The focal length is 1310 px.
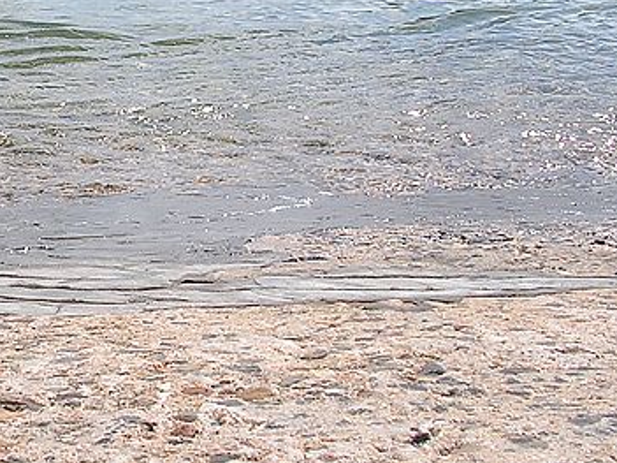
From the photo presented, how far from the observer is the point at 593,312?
2688mm

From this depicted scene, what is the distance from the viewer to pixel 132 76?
494cm

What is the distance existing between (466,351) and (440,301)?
0.40m

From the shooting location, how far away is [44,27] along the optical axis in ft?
18.8

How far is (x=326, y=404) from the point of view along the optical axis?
2.04 metres

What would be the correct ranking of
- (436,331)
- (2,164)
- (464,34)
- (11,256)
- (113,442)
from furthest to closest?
(464,34) → (2,164) → (11,256) → (436,331) → (113,442)

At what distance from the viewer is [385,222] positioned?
348cm

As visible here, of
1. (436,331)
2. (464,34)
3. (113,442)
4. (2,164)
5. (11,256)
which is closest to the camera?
(113,442)

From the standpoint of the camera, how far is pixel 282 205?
11.9ft

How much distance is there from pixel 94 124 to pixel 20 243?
1185 millimetres

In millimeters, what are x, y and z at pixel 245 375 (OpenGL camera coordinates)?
(-105, -235, -2152)

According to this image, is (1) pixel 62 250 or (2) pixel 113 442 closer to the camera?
(2) pixel 113 442

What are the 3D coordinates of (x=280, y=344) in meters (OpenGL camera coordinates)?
(-0.05, -0.20, -2.36)

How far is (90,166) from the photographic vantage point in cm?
391

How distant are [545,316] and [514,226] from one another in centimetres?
90

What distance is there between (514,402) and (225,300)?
84 cm

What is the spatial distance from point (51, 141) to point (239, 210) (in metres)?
0.89

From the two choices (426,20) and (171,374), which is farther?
(426,20)

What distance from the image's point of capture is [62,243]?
127 inches

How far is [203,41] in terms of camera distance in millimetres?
5550

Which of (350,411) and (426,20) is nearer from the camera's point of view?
(350,411)

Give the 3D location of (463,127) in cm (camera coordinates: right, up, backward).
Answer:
(52, 35, -452)

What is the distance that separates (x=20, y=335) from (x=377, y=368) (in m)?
0.69
